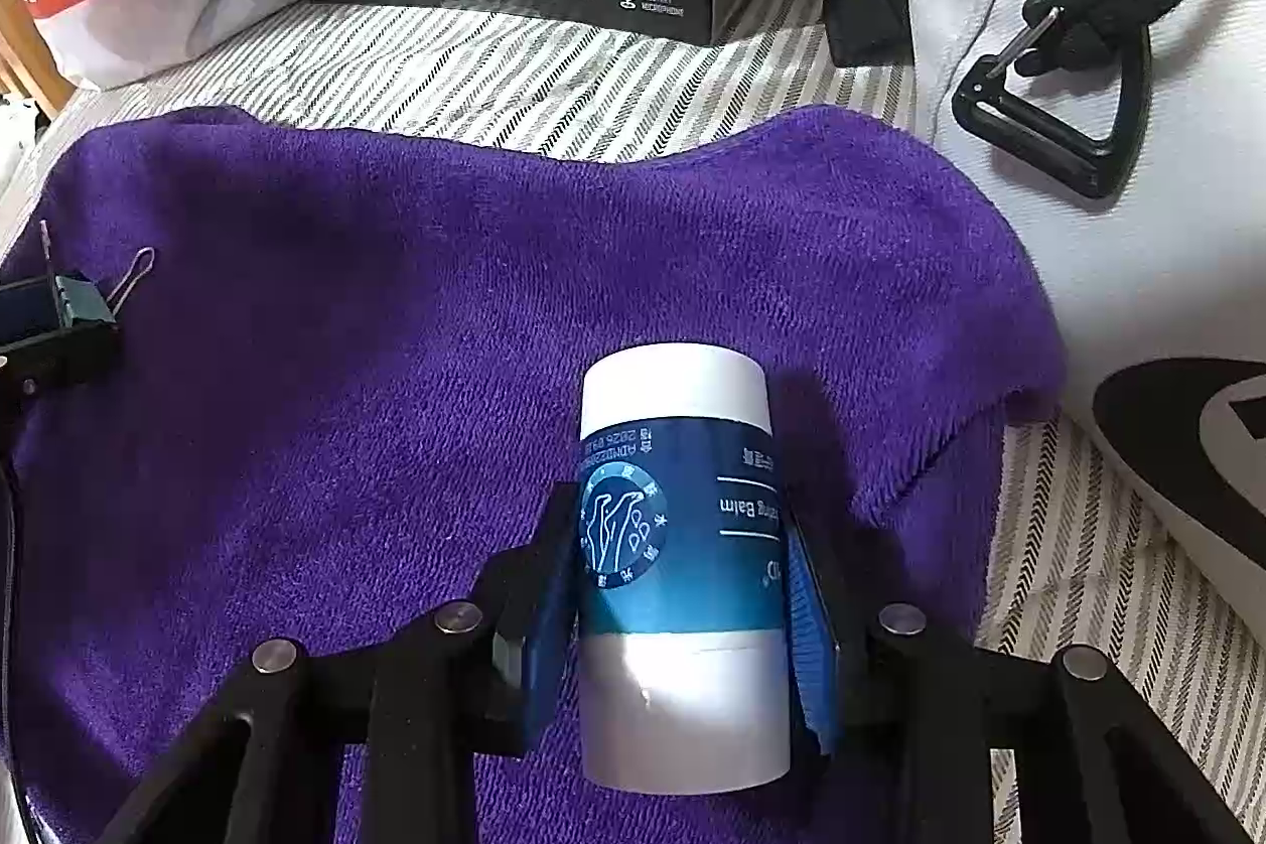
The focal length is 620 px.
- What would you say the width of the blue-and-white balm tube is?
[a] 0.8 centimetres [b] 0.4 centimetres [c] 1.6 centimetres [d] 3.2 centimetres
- d
